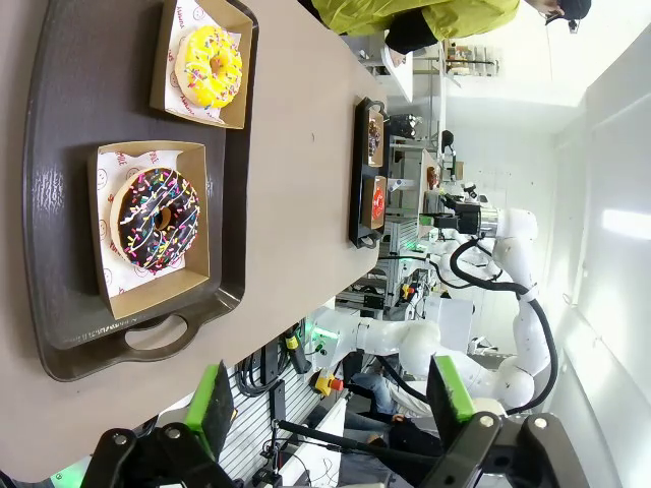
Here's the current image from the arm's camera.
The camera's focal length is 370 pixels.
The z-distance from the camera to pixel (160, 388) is 37.1 centimetres.
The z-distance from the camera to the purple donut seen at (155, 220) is 30.8 centimetres.
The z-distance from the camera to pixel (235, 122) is 40.9 centimetres.
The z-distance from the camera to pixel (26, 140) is 20.1 centimetres.
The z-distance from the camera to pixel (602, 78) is 282.6 centimetres.
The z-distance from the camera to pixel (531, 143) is 397.4 centimetres.
